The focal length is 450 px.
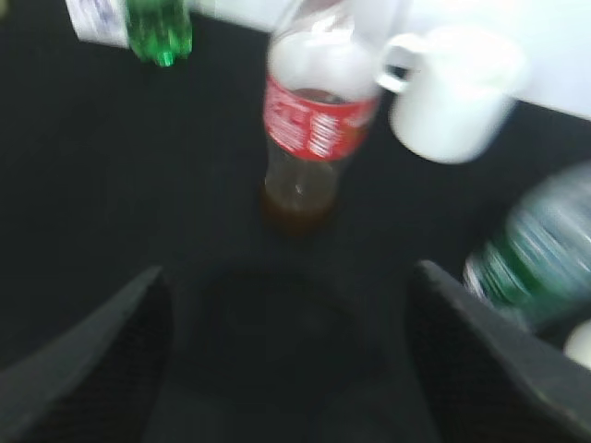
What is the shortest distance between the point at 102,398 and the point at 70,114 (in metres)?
0.365

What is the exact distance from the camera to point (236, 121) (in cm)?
38.8

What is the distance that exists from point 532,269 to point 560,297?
0.066 ft

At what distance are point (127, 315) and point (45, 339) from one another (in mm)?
247

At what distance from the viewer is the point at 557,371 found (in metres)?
0.070

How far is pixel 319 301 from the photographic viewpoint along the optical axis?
311 mm

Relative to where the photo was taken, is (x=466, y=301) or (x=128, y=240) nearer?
(x=466, y=301)

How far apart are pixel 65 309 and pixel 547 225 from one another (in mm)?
299

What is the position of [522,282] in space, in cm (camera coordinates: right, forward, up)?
(13.1, 26.6, -4.6)

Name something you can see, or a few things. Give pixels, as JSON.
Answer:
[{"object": "cola", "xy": [314, 121]}]

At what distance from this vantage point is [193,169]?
36.1 cm

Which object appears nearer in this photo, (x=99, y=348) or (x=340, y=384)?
(x=99, y=348)

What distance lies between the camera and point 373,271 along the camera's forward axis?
1.059 ft

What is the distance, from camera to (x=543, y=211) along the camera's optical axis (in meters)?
0.254

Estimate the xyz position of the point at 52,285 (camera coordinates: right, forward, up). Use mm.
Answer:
(-166, 309, -55)

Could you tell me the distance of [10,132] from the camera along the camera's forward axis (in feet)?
1.226

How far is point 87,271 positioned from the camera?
1.032 ft

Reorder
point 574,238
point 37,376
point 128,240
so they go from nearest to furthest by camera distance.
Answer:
1. point 37,376
2. point 574,238
3. point 128,240
